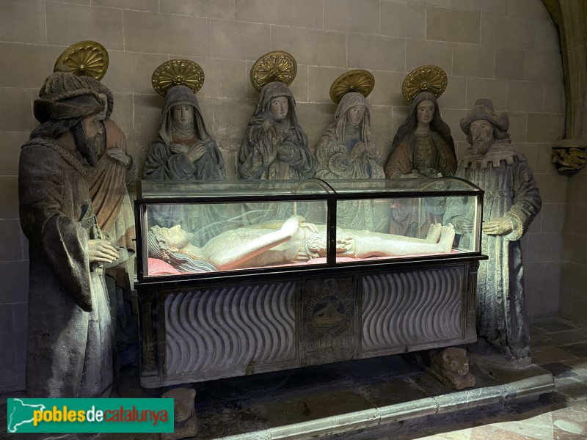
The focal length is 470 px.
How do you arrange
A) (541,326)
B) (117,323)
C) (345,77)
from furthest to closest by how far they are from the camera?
1. (541,326)
2. (345,77)
3. (117,323)

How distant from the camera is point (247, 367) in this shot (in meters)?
2.90

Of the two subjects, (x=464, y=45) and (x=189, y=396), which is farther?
(x=464, y=45)

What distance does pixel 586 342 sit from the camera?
15.3ft

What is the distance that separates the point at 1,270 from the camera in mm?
3709

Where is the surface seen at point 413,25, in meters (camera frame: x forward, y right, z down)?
(4.70, 1.20, -1.94)

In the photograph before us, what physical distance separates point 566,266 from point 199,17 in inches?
188

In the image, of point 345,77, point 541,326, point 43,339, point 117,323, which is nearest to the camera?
point 43,339

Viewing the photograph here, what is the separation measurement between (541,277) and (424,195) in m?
3.27

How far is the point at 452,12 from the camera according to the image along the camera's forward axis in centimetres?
481

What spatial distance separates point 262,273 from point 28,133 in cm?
227

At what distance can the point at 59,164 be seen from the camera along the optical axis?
2.53 m

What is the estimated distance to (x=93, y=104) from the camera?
2613 mm

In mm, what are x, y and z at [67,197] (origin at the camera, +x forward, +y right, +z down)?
(2584, -1241, -123)

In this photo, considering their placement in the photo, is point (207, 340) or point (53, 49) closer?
point (207, 340)

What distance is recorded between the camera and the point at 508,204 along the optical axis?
12.1 feet

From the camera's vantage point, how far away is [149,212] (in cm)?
249

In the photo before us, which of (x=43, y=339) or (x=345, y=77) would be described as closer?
(x=43, y=339)

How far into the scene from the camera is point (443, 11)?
4.78 metres

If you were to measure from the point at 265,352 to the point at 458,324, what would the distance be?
4.68 feet

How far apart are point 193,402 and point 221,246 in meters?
0.96

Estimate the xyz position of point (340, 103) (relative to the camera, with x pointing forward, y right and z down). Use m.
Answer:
(4.23, 0.43, -1.05)

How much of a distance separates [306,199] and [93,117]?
50.9 inches
